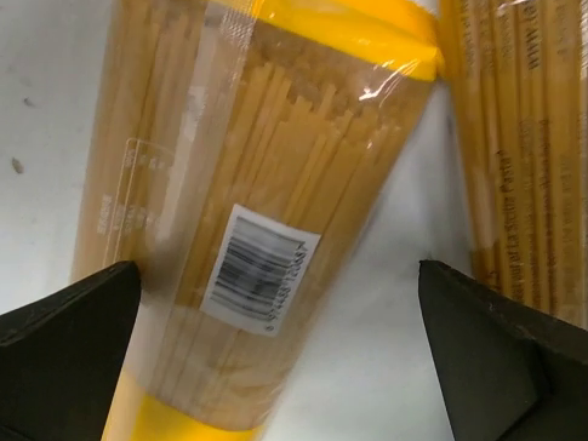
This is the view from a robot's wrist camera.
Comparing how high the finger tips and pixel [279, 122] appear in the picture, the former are lower.
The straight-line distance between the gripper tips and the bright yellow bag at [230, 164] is 43 mm.
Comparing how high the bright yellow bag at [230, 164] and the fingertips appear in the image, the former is higher.
